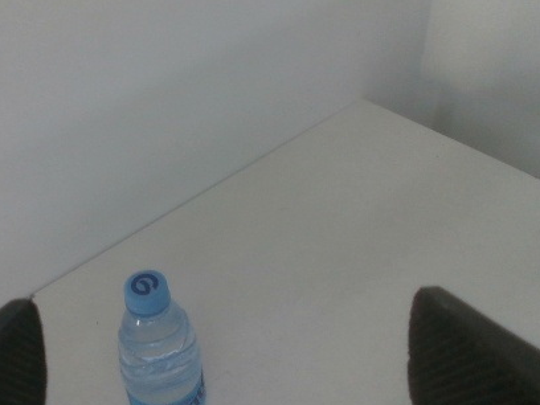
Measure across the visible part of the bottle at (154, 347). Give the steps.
Physical span ≈ 6.0 cm
Edges: (119, 352), (197, 342)
Span in pixels = sqrt((197 - 119)^2 + (352 - 342)^2) = 79 px
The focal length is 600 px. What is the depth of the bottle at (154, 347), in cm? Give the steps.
Distance from the camera = focal length * physical span / span in pixels = 600 * 6.0 / 79 = 45.6 cm
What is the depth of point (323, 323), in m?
0.61
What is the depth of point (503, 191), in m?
0.72
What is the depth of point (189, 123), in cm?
67.9
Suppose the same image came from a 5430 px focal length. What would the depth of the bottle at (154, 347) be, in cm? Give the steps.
Distance from the camera = focal length * physical span / span in pixels = 5430 * 6.0 / 79 = 412.4 cm
